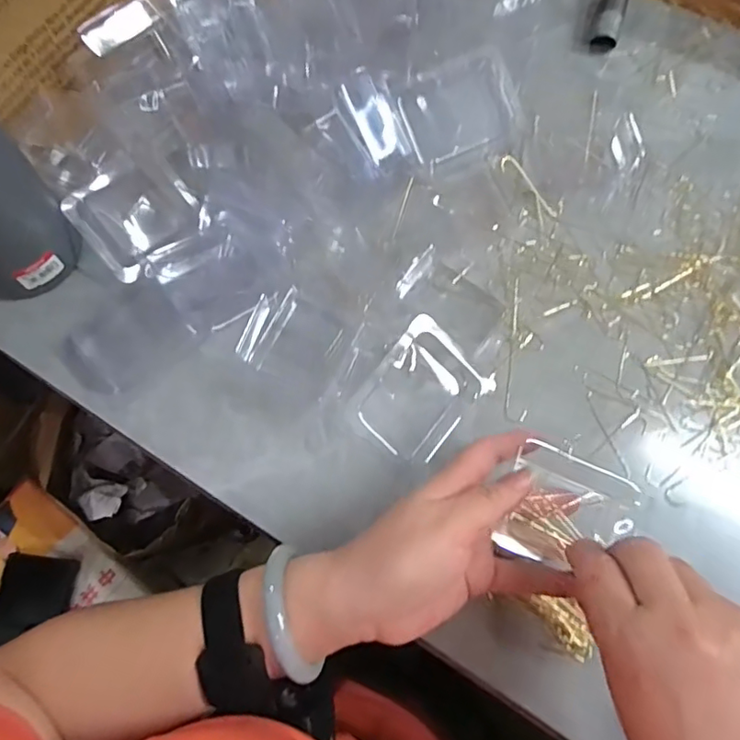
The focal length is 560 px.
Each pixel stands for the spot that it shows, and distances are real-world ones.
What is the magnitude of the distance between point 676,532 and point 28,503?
2.094 feet

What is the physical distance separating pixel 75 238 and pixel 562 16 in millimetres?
491

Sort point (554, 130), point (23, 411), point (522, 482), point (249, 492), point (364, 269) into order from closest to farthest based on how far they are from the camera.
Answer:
point (522, 482)
point (249, 492)
point (364, 269)
point (554, 130)
point (23, 411)

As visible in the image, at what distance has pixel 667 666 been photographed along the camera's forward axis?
0.816 ft

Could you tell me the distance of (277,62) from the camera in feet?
1.58

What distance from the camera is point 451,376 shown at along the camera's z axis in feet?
1.34

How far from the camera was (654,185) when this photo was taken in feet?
1.57

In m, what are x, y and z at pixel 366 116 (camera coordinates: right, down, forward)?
(-0.004, -0.198, 0.429)

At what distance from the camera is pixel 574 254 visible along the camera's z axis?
0.45m

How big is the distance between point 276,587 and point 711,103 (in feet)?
1.78

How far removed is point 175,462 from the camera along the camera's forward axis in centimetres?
39.3

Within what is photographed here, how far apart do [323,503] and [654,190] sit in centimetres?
36.9

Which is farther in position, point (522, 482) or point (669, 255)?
point (669, 255)

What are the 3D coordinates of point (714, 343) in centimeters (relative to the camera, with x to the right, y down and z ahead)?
(25.1, -2.1, 43.6)

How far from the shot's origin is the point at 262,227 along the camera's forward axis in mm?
433

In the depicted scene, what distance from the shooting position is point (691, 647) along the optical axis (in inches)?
9.69

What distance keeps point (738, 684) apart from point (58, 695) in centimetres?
30.9

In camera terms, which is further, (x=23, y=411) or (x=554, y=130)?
(x=23, y=411)

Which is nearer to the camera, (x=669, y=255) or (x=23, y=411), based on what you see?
(x=669, y=255)

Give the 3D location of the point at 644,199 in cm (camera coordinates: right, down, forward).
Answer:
(22.4, -14.1, 47.5)

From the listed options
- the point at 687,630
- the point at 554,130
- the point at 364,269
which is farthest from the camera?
the point at 554,130

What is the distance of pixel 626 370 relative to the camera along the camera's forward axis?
1.396 ft

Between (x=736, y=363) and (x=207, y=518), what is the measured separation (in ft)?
1.89
